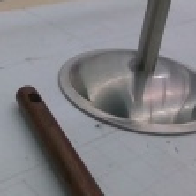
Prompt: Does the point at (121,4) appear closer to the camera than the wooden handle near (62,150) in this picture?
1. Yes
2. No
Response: 2. No

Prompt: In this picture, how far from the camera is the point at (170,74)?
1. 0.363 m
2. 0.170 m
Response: 1. 0.363 m

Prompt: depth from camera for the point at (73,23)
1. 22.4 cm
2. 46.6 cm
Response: 2. 46.6 cm

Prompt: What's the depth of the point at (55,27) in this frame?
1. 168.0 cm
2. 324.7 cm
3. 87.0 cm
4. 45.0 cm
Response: 4. 45.0 cm

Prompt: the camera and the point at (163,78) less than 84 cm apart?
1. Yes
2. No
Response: 1. Yes

